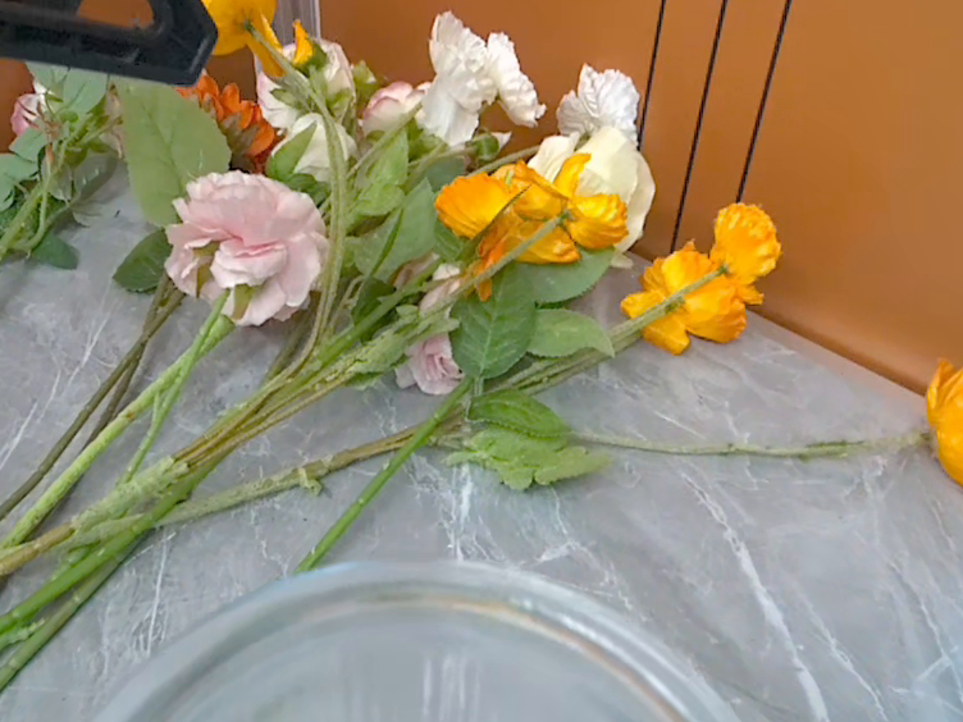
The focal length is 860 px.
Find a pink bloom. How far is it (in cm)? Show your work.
Location: (252, 227)
Opposite edges: (176, 212), (316, 282)
Apparent span = sqrt((316 - 176)**2 + (282 - 212)**2) = 157 px
True span ~ 7.0 cm
Distance from the camera = focal length * true span / apparent span = 860 * 7.0 / 157 = 38.3 cm
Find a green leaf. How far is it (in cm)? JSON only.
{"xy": [141, 270], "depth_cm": 50.0}
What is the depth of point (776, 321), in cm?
52.6
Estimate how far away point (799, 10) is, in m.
0.442
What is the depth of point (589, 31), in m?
0.535
